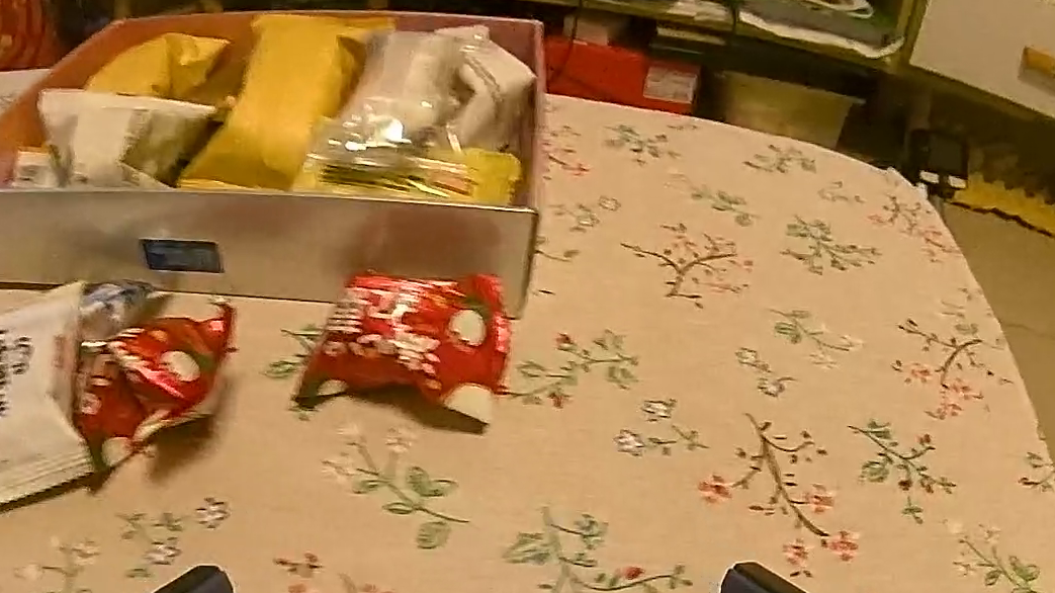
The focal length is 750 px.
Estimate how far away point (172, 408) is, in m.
0.196
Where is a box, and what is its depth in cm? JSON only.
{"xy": [238, 244], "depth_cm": 25.0}
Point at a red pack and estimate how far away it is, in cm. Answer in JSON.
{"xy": [440, 340], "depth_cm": 21.9}
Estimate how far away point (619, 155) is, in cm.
35.7
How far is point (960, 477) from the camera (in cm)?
22.6
